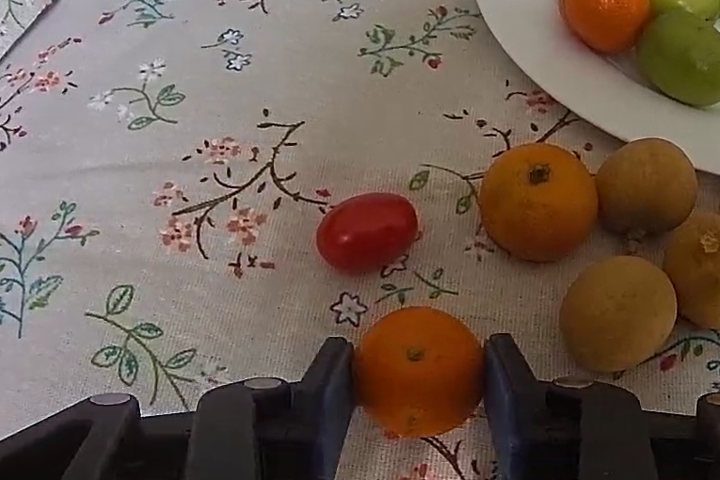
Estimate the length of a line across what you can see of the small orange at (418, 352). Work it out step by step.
True size ≈ 2.7 cm
Endpoints: (418, 307), (418, 438)
Apparent size = 438 − 307 = 131 px
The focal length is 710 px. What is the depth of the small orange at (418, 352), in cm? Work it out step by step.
Depth = focal length × true size ÷ apparent size = 710 × 2.7 ÷ 131 = 14.6 cm
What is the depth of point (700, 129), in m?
0.209
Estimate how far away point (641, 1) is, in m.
0.222
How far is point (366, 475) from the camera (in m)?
0.155
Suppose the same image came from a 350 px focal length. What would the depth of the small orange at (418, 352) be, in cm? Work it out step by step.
Depth = focal length × true size ÷ apparent size = 350 × 2.7 ÷ 131 = 7.2 cm
